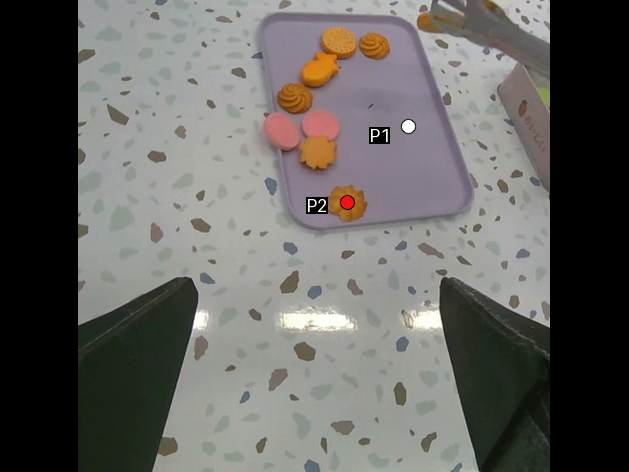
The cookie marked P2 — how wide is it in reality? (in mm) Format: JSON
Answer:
{"answer_mm": 41}
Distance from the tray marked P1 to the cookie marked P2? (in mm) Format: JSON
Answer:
{"answer_mm": 146}
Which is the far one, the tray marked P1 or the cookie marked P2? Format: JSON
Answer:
{"answer": "tray"}
